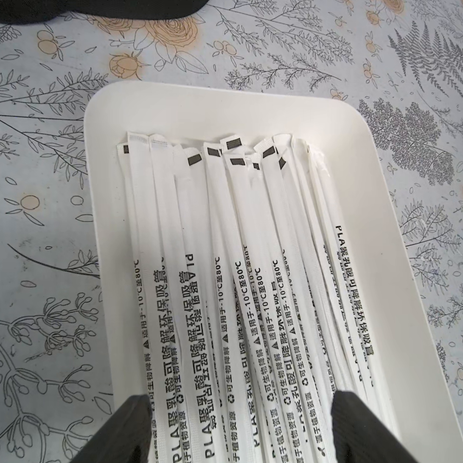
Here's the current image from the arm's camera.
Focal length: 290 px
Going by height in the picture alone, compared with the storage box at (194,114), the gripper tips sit lower.
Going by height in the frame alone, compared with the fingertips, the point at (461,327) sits higher.
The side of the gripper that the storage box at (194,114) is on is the left.
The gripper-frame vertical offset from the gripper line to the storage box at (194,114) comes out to 0.074 m up.
